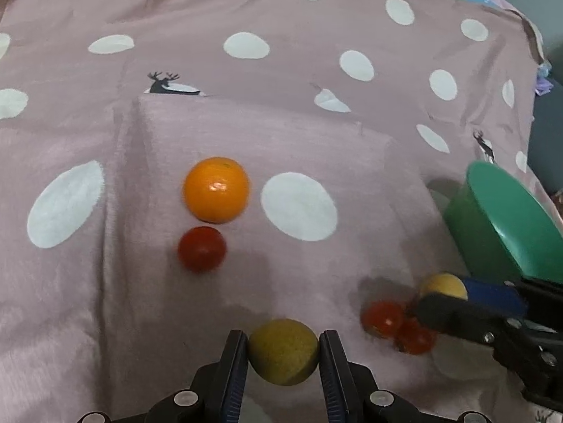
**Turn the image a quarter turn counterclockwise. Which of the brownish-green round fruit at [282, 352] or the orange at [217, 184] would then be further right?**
the brownish-green round fruit

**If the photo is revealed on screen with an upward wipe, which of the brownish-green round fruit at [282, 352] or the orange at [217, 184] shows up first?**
the brownish-green round fruit

